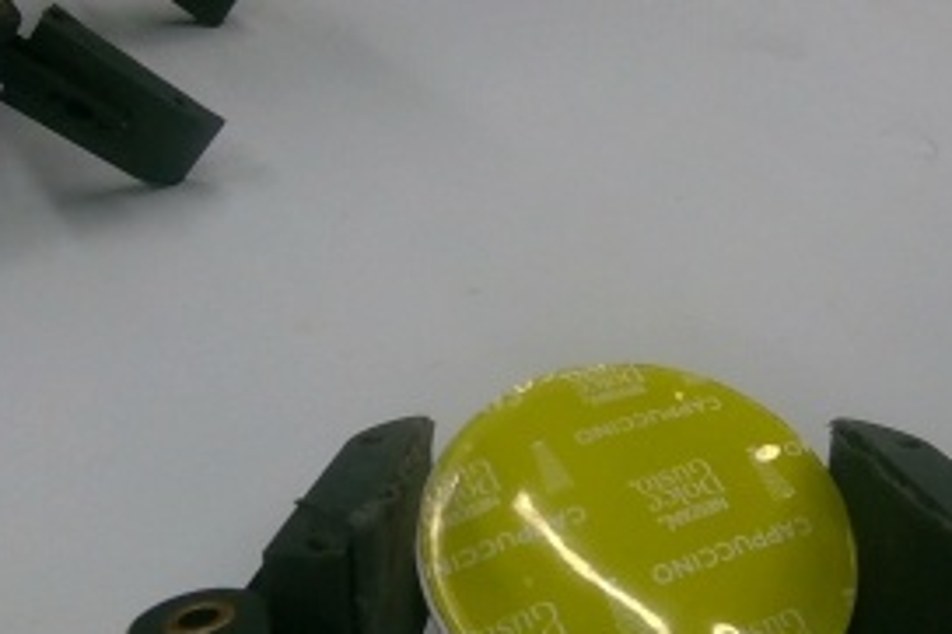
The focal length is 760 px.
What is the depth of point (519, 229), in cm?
18.7
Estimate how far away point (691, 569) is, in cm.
7.4
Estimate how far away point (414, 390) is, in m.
0.152
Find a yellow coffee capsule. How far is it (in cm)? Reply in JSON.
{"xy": [635, 544], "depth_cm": 7.6}
